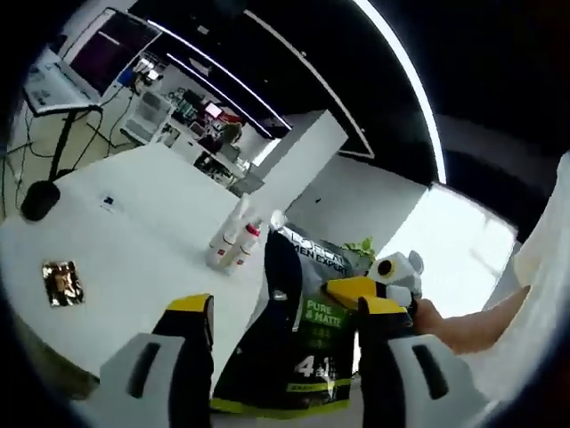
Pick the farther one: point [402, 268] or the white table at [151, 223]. The white table at [151, 223] lies farther out.
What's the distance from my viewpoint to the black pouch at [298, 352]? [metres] Approximately 0.098 m.
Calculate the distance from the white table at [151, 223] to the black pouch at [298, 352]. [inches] Looks like 15.8 in.
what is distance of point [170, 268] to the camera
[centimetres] That's 29.0 cm.
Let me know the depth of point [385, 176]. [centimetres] Close to 304.2 cm.
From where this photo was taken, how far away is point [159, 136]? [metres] About 1.449 m from the camera.
